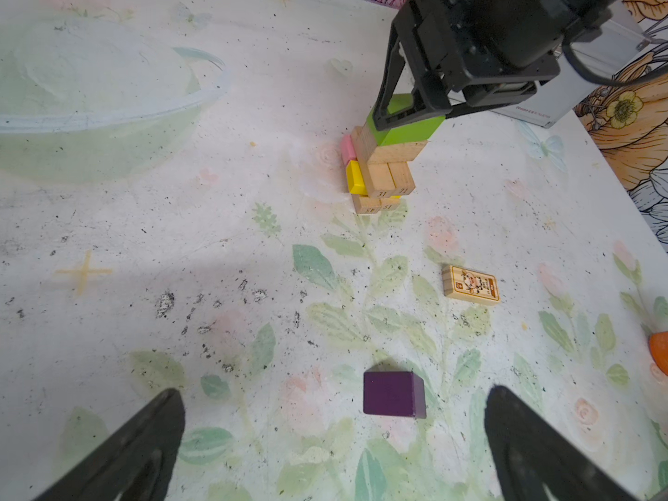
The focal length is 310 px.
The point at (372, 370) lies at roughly 274 millimeters from the camera.
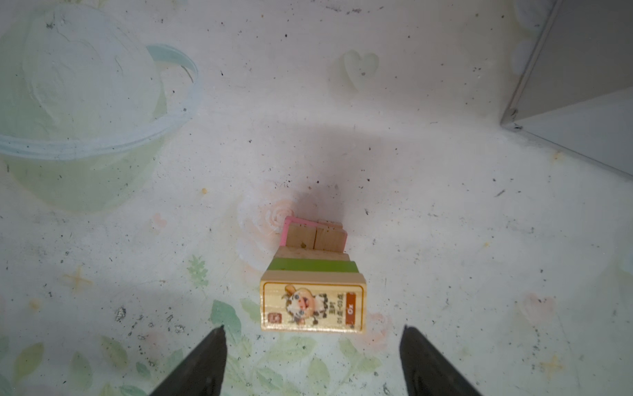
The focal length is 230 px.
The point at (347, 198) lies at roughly 241 millimeters from the camera.
